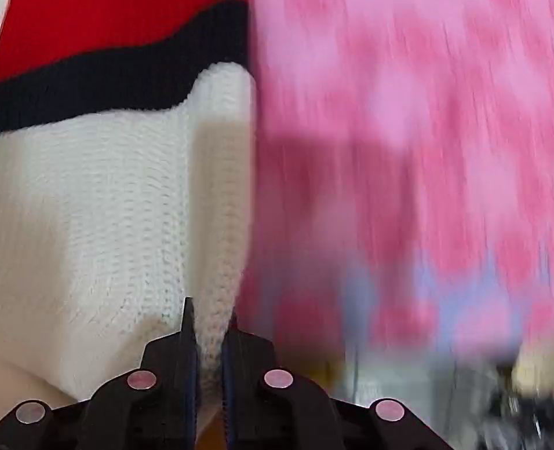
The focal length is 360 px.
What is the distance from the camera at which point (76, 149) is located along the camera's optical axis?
0.158 meters

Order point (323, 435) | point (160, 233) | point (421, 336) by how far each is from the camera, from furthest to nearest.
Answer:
point (421, 336), point (160, 233), point (323, 435)

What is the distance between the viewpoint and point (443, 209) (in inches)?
6.83

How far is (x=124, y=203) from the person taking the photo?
147 millimetres

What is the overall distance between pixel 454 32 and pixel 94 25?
0.744ft

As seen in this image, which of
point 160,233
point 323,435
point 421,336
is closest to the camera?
point 323,435

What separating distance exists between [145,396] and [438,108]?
0.192 m

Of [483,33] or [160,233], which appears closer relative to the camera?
[160,233]

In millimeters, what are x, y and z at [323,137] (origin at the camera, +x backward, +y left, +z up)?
(-183, -25, 45)

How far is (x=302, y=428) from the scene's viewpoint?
6.6 cm

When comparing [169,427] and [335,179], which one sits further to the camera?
[335,179]

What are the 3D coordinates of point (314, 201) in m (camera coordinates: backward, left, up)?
(-0.180, -0.019, 0.012)

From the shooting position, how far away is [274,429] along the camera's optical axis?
0.071 metres

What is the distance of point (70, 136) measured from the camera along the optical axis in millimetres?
160

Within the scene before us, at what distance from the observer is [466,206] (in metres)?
0.172

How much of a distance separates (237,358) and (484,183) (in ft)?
0.522

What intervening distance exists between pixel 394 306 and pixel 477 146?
9.8 cm

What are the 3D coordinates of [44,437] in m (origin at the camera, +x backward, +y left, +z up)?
(-0.053, 0.046, -0.046)

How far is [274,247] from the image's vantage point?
18.0 centimetres

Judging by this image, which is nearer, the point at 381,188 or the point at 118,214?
the point at 118,214

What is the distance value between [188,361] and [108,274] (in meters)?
0.077

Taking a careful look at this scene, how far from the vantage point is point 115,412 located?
0.208ft

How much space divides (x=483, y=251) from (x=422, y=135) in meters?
0.069
